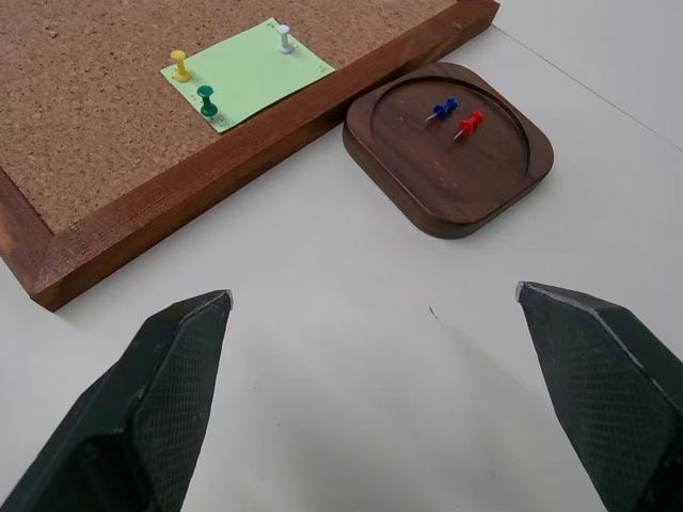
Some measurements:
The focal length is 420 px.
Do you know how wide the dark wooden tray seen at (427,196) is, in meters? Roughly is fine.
0.09m
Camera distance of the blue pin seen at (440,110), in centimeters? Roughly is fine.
21cm
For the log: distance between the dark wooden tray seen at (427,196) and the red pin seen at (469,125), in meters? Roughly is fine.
0.05m
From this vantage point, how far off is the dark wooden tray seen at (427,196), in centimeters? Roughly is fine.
19cm
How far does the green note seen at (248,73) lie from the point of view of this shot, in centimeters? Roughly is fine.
21cm
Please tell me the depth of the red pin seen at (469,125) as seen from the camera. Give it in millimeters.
211mm
